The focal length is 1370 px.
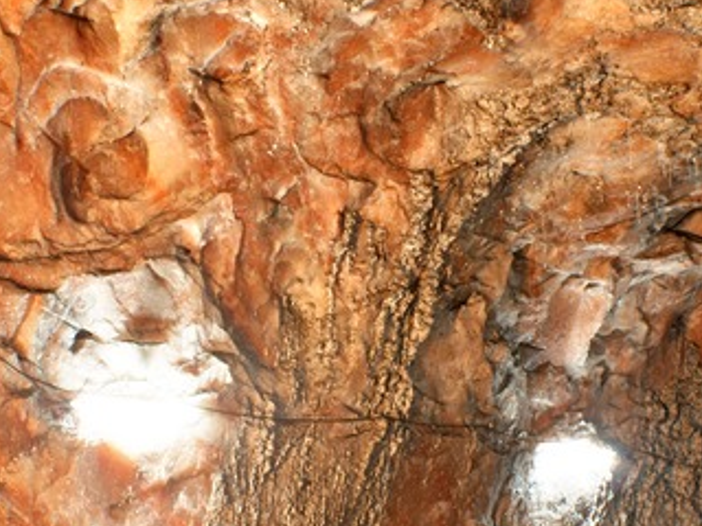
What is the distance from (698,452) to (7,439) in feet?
35.0

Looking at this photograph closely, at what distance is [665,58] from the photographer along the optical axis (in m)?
11.5

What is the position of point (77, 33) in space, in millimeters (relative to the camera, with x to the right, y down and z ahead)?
(-2071, -1738, 10607)

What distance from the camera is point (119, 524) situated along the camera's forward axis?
36.6 ft

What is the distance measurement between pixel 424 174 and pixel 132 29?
3.07m

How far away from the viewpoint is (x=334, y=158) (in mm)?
11917

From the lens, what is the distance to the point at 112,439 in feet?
36.8

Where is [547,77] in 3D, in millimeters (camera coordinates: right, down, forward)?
(1691, -1591, 11811)

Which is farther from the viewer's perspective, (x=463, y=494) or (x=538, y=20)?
(x=463, y=494)

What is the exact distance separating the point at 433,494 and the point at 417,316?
2240 millimetres

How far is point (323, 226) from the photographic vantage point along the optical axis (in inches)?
477

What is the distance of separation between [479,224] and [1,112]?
5.06 m

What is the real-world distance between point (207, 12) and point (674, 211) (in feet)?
21.0

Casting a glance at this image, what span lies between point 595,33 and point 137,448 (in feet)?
16.5

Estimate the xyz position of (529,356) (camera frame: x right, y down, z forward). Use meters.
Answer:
(2.07, 1.08, 15.80)

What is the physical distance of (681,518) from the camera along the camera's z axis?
18.0 meters

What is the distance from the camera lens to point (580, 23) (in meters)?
10.9

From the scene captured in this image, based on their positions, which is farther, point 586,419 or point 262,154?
point 586,419

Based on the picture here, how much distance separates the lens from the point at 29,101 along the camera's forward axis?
34.9 ft

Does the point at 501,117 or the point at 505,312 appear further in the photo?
the point at 505,312

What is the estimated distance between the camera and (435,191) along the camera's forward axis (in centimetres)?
1249
